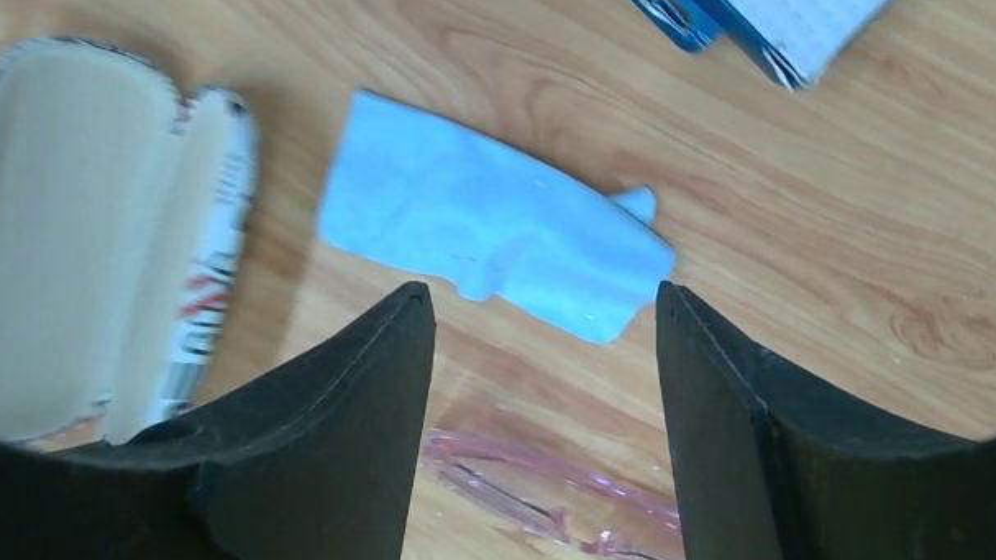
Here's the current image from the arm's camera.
The picture puts the light blue cloth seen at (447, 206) at a depth of 27.0 cm.
The arm's lateral step to align the jaws with the light blue cloth is 3.2 cm left.
